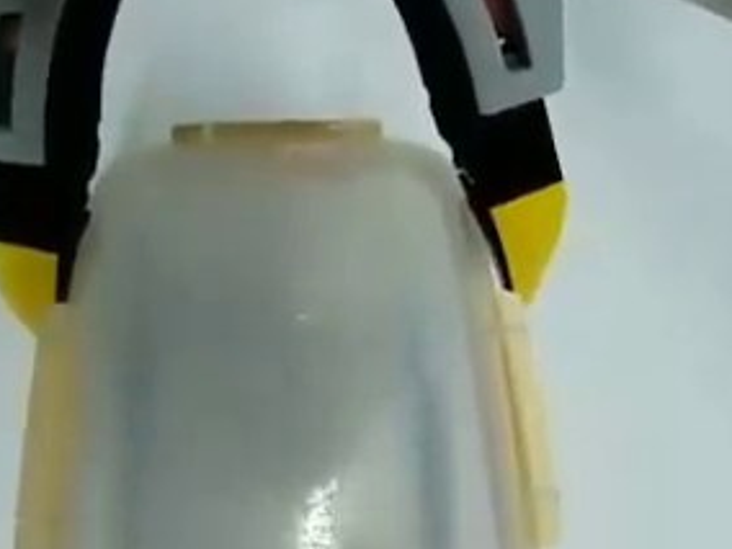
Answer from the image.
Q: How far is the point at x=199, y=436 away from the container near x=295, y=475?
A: 2.8 cm
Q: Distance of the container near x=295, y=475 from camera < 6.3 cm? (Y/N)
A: N
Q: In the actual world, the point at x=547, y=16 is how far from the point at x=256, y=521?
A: 13.8 cm
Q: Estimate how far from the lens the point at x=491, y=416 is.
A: 14.8 cm
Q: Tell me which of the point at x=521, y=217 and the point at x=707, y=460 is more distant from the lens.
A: the point at x=707, y=460
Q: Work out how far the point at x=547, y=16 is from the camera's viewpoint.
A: 9.9 cm
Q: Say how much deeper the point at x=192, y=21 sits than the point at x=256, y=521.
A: 18.1 cm
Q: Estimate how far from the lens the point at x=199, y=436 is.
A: 13.8 cm
